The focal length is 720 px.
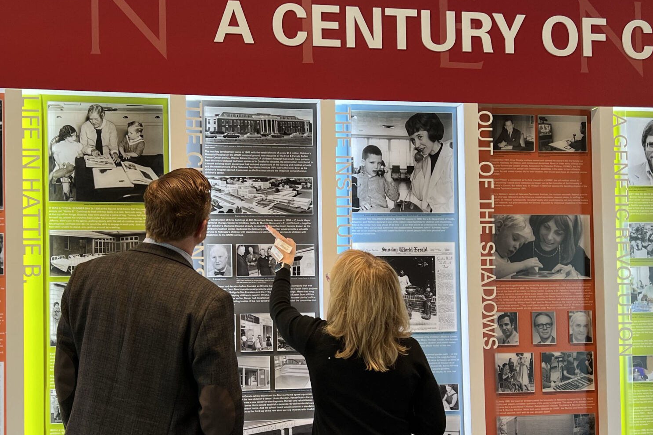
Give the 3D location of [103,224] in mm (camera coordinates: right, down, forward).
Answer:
(-927, 30, 2914)

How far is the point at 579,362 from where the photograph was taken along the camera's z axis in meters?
3.34

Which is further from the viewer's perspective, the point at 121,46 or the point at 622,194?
the point at 622,194

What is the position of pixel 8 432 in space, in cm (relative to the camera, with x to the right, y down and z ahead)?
(-126, 85, 270)

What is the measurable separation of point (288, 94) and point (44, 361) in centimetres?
152

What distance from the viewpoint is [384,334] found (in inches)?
90.4

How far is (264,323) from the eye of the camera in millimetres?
3051

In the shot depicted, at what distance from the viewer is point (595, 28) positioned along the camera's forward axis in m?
3.49

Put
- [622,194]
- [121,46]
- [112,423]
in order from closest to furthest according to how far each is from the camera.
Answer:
[112,423], [121,46], [622,194]

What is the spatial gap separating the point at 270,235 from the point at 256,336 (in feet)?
1.44

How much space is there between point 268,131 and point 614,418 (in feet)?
6.64

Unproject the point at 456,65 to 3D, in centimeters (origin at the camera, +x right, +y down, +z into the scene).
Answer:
(57, -67, 331)

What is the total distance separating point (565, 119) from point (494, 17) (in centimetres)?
57

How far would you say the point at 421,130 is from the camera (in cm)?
328

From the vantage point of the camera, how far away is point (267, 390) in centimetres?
303

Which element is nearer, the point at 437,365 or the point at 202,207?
the point at 202,207

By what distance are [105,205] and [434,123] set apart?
58.8 inches

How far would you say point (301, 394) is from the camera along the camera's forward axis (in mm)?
3059

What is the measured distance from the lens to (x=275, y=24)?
3.12m

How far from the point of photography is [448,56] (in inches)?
130

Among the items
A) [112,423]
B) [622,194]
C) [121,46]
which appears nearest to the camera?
[112,423]

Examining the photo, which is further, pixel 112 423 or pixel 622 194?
pixel 622 194

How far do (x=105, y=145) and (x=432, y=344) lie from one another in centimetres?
166
